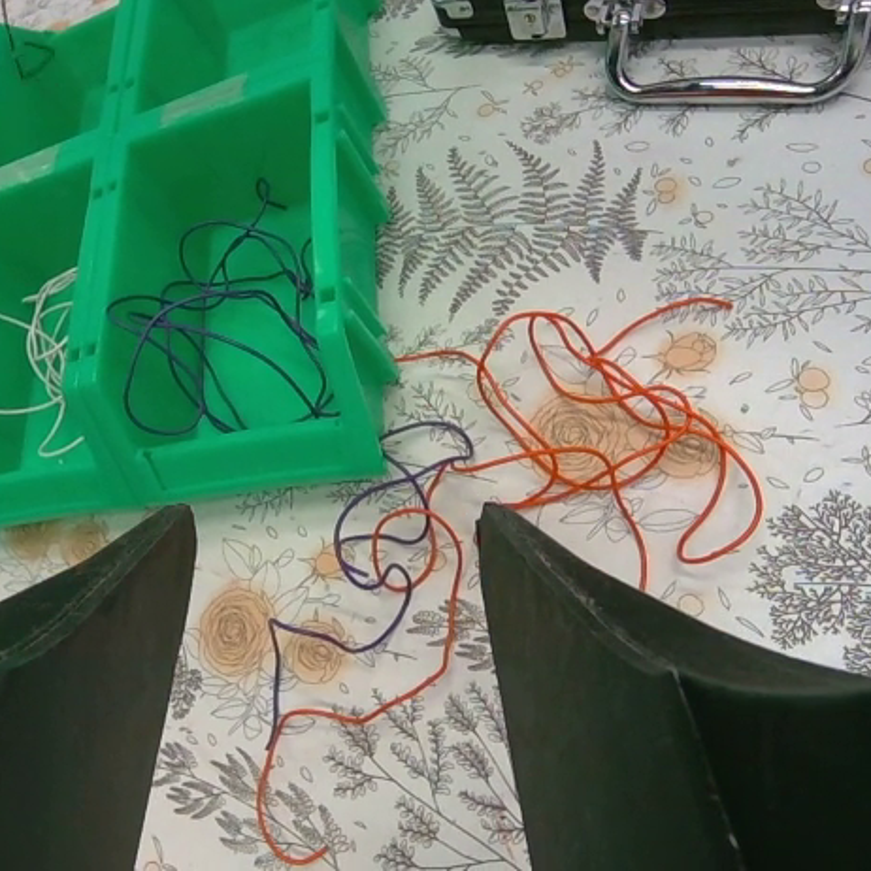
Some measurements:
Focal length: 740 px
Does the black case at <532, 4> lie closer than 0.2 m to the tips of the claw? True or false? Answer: false
